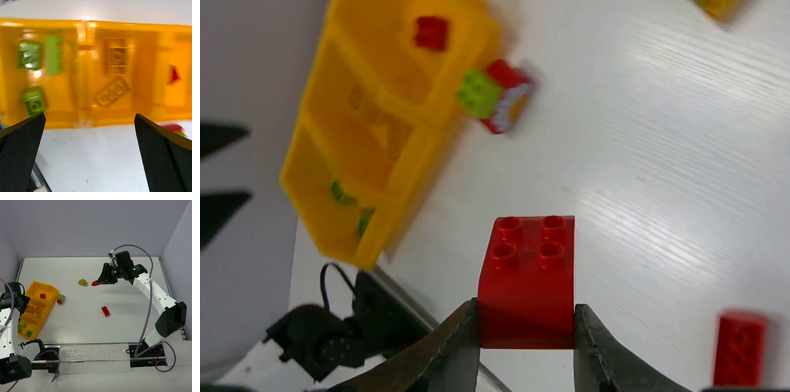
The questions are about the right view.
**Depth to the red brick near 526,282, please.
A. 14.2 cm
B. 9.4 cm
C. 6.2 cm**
A

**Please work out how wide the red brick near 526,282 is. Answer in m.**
0.031 m

